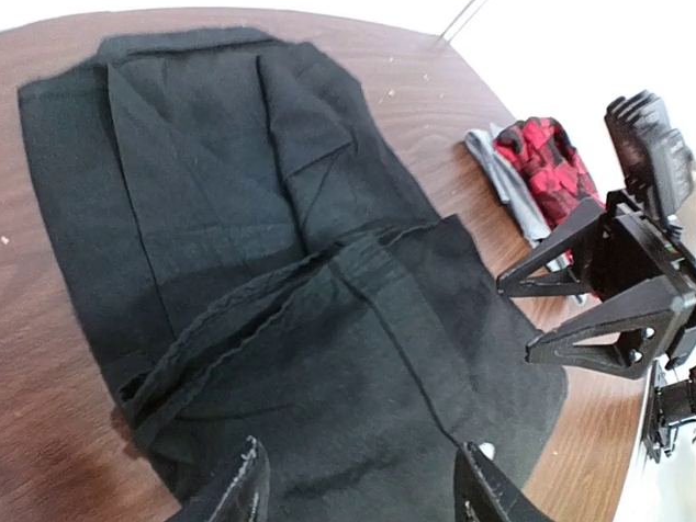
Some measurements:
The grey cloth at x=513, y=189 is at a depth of 376 millimeters.
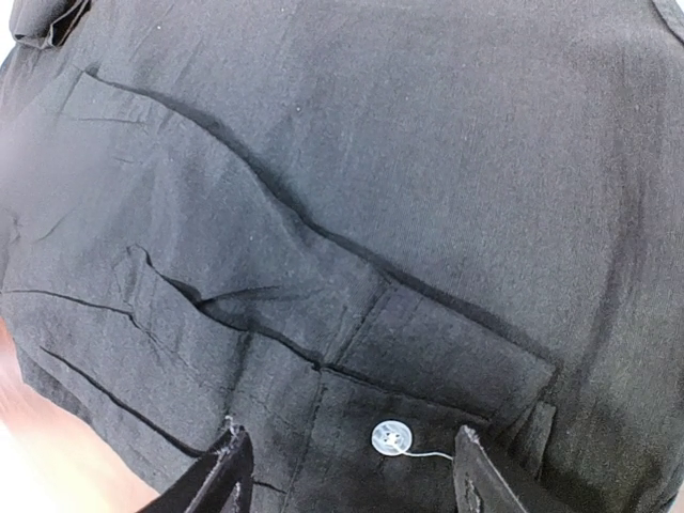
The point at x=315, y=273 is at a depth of 111 millimeters.
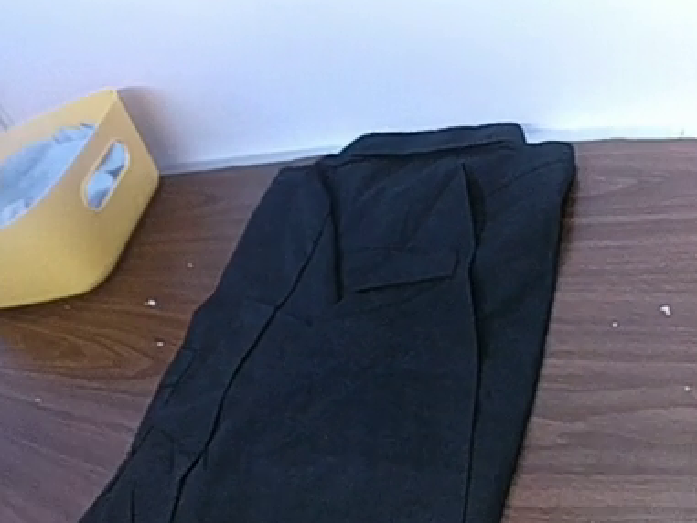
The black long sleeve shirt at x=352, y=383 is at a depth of 370 millimeters.
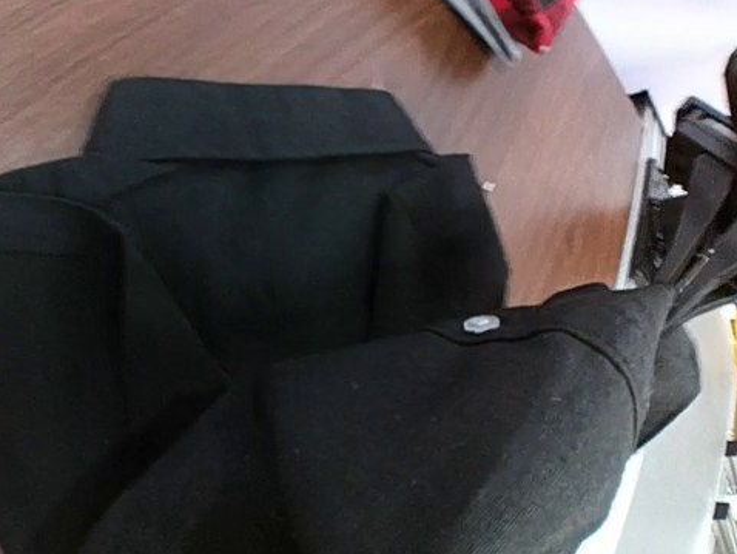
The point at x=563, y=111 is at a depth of 422 millimeters.
